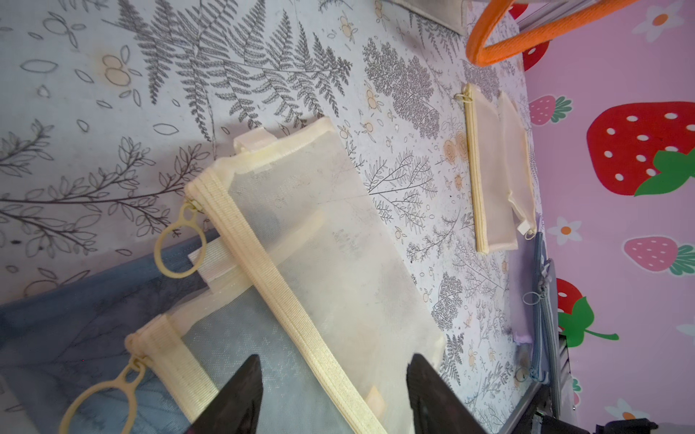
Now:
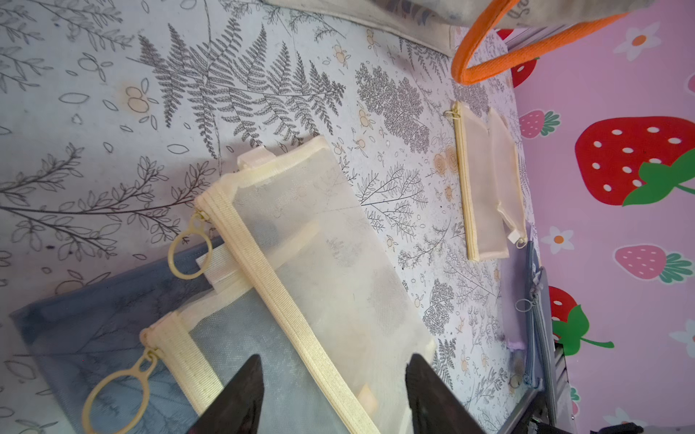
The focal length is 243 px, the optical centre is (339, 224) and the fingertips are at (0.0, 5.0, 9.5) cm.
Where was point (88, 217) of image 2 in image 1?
[61, 207]
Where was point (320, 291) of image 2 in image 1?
[327, 287]
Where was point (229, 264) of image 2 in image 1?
[226, 260]
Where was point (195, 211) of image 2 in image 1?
[186, 200]
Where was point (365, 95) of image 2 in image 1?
[373, 74]
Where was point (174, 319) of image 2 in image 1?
[164, 323]
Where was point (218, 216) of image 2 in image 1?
[213, 206]
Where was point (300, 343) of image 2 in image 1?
[305, 346]
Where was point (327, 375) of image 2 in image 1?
[334, 378]
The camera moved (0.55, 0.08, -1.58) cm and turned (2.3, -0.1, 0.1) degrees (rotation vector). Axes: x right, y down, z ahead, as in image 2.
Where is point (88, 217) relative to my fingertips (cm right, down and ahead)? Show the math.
In image 1: (61, 207)
Lens distortion: small
Without the rotation = (61, 207) rotated by (-2.3, 0.1, -0.1) degrees = (62, 217)
Shift in x = 62 - 88 = -26 px
Pixels from centre = 62 - 339 = -277 px
Depth = (focal length * move right - pixels from centre * move ahead) / shift = (243 * 0.55 - (-277) * (-1.58)) / (-26) = (133.65 - 437.66) / (-26) = -304.01 / (-26) = 11.7 cm
Right of the camera = (x - centre x) * depth / focal length = (88 - 339) * 11.7 / 243 = -12.1 cm
Down from the camera = (y - centre y) * depth / focal length = (217 - 224) * 11.7 / 243 = -0.3 cm
Offset = (right, down, depth) - fingertips = (-12.1, -0.3, 11.7) - (0.0, 5.0, 9.5) = (-12.1, -5.3, 2.2) cm
Is that point where the fingertips would close? no
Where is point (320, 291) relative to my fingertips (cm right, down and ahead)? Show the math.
In image 1: (327, 287)
Lens distortion: small
Without the rotation = (327, 287) rotated by (-2.3, 0.1, -0.1) degrees = (327, 298)
Shift in x = 327 - 320 = 7 px, too small to triangulate
Depth ~ 18.9 cm
Right of the camera ~ -1.5 cm
Down from the camera ~ 4.9 cm
Offset = (right, down, depth) - fingertips = (-1.5, 4.9, 18.9) - (0.0, 5.0, 9.5) = (-1.5, -0.1, 9.4) cm
Is that point where the fingertips would close? no
